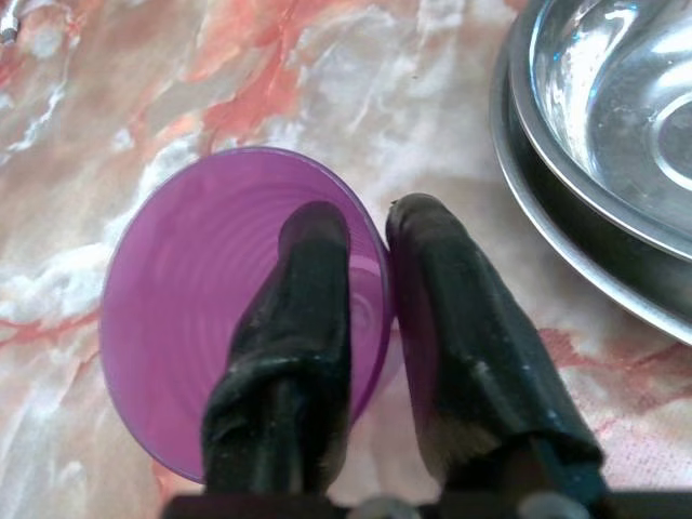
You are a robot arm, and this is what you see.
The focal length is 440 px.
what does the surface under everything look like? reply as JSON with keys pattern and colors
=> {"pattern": "marbled", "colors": ["white", "beige", "reddish-orange"]}
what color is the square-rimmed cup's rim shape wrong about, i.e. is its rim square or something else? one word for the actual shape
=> Round
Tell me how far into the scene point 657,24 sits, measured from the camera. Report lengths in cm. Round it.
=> Roughly 15 cm.
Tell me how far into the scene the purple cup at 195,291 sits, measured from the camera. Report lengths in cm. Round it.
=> It's about 15 cm away.
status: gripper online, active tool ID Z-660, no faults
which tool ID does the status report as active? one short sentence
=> The active tool ID is Z-660.
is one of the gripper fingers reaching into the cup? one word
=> Yes
